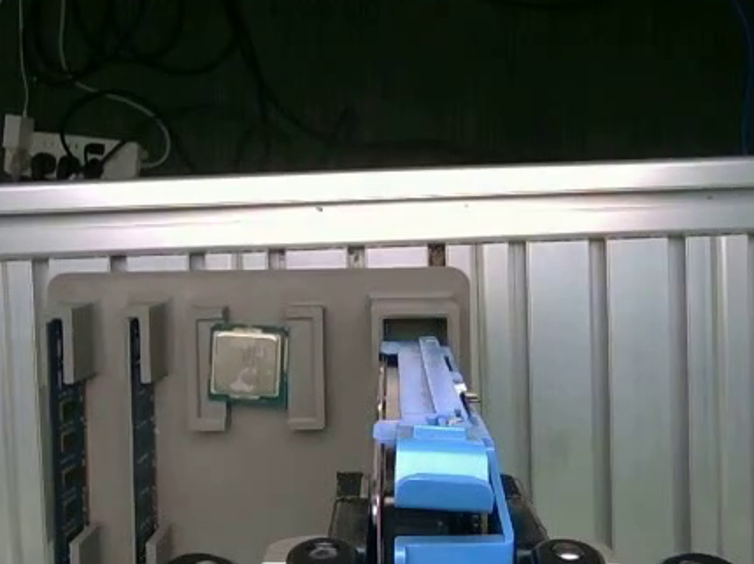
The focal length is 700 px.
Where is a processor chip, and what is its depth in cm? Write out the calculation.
Position in the image: (246, 354)
Opposite edges: (210, 362), (284, 365)
Span in the image = sqrt((284 - 210)^2 + (365 - 362)^2) = 74 px
True span: about 3.5 cm
Distance from the camera = focal length * true span / span in the image = 700 * 3.5 / 74 = 33.1 cm
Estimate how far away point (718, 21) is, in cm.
116.6
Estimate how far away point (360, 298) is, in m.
0.339
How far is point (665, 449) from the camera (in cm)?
34.8
